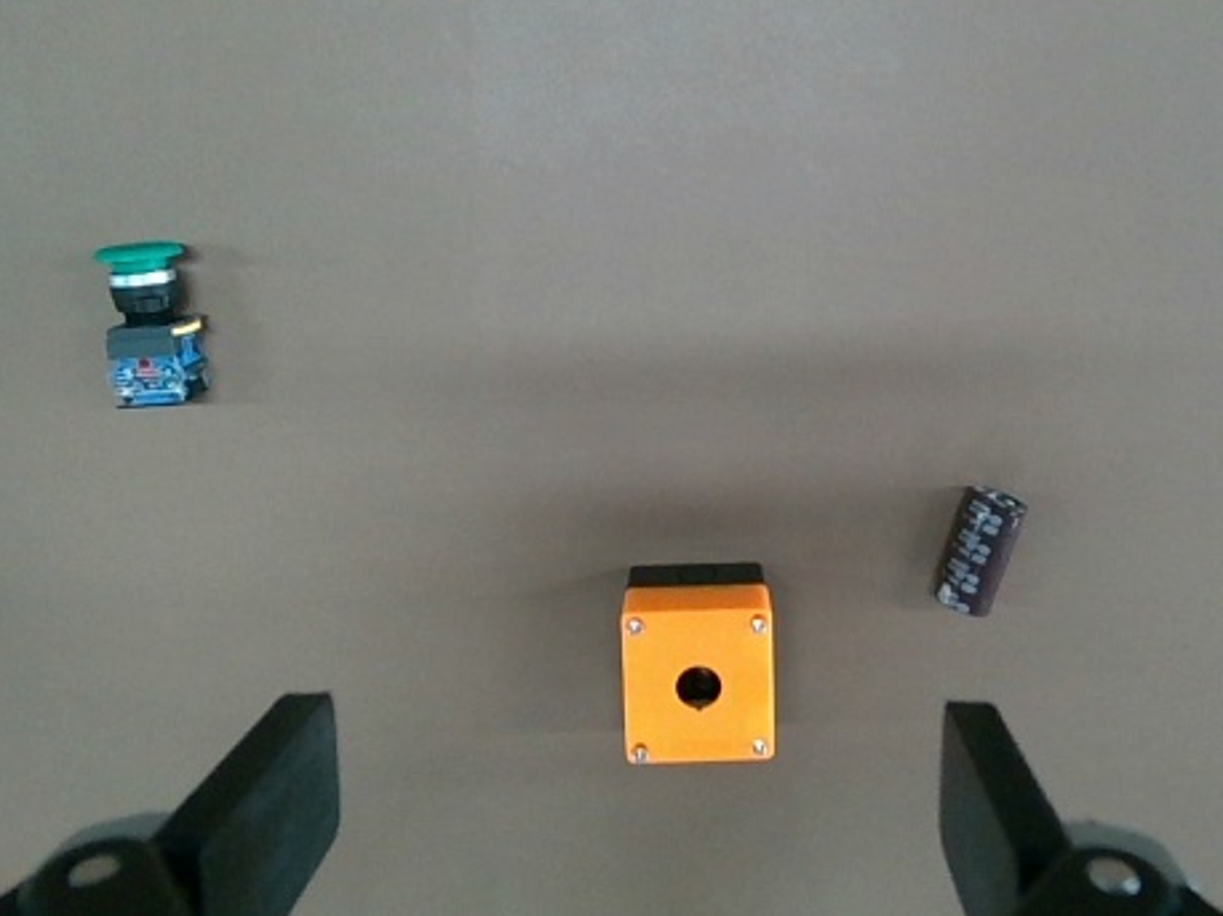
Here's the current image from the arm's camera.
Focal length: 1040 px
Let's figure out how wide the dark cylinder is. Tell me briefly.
The dark cylinder: about 33 mm.
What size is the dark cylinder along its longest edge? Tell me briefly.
About 66 mm.
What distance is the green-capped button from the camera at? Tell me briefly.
494 mm or so.
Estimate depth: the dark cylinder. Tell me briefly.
Looks like 527 mm.
